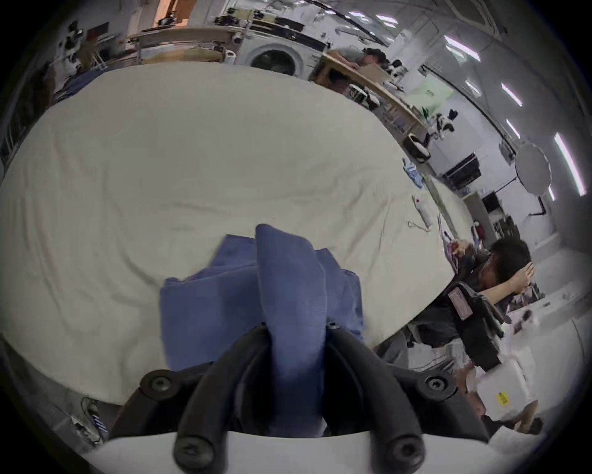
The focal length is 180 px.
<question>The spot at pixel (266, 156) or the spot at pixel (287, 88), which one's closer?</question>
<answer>The spot at pixel (266, 156)</answer>
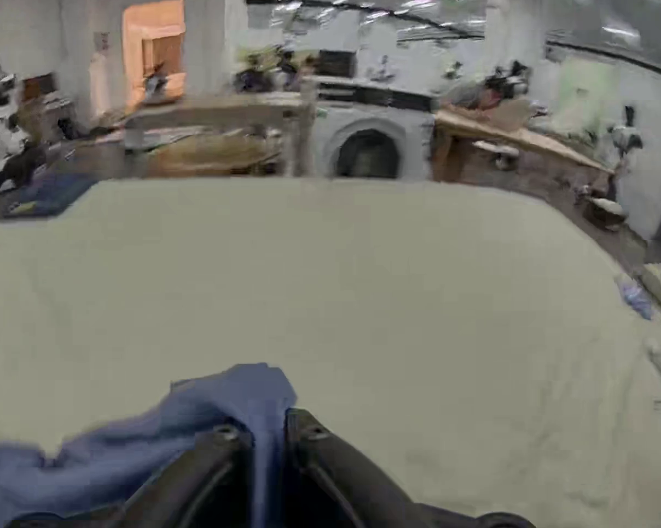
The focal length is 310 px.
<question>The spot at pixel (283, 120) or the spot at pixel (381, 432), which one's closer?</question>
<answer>The spot at pixel (381, 432)</answer>
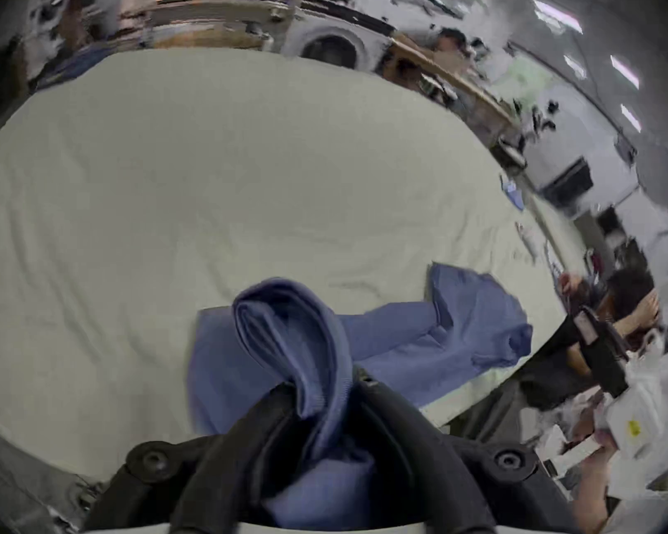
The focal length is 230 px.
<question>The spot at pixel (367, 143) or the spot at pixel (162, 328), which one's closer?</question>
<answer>The spot at pixel (162, 328)</answer>
